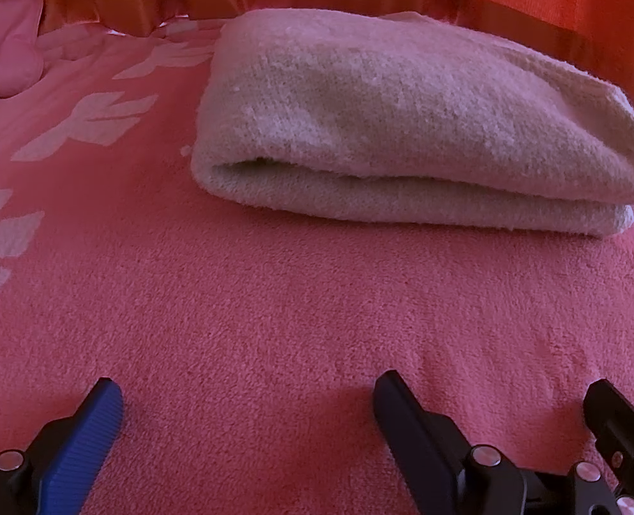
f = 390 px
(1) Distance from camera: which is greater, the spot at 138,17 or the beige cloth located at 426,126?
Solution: the spot at 138,17
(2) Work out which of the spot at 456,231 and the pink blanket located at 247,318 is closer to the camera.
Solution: the pink blanket located at 247,318
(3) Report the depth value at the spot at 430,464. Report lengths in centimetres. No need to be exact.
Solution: 7 centimetres
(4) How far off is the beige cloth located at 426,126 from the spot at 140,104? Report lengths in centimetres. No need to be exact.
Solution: 25 centimetres
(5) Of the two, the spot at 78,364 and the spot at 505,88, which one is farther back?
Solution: the spot at 505,88
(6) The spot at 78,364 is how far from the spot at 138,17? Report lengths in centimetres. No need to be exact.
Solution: 47 centimetres
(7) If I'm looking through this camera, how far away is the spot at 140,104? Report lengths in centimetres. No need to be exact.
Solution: 28 centimetres
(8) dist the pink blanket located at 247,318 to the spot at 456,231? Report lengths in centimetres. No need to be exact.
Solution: 10 centimetres
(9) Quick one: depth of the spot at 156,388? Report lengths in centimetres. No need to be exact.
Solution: 11 centimetres
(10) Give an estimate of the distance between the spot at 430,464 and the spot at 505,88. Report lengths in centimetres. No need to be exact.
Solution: 14 centimetres
